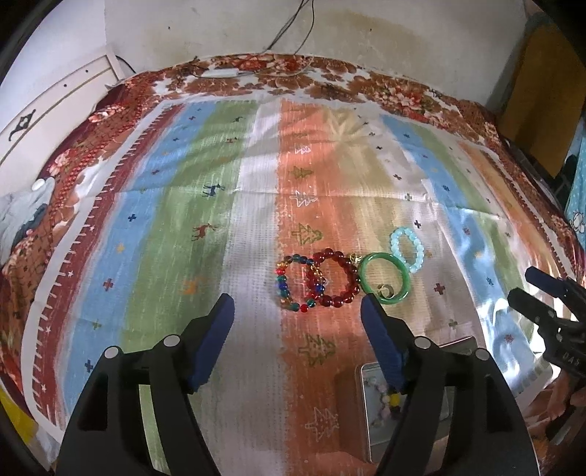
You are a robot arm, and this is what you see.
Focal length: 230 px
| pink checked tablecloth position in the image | not in the image |
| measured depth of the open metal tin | 12.5 centimetres |
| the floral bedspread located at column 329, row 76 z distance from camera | 69.6 centimetres |
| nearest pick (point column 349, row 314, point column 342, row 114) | point column 349, row 314 |
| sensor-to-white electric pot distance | white electric pot not visible |
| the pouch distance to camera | not in frame |
